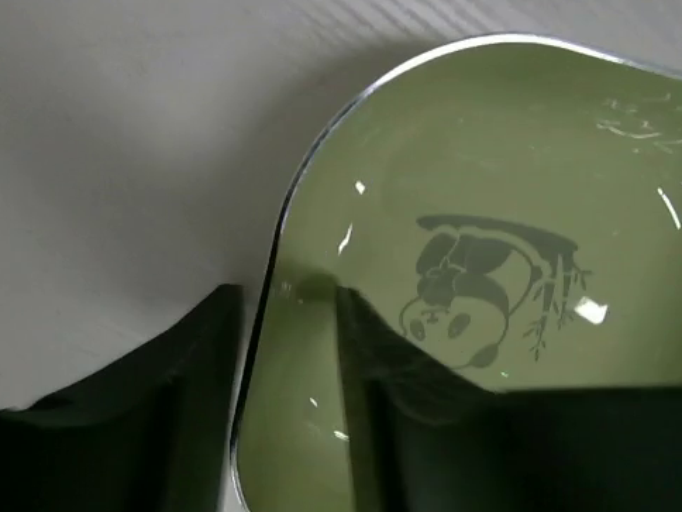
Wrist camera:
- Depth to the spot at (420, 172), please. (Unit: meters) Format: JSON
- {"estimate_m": 0.141}
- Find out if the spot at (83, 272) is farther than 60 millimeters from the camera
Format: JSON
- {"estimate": true}
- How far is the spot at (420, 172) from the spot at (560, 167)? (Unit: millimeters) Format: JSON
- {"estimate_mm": 38}
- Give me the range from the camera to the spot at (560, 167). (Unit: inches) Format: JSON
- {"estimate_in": 5.8}
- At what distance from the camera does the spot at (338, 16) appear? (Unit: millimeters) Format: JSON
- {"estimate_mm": 129}
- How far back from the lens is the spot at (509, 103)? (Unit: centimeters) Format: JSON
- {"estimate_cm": 13.5}
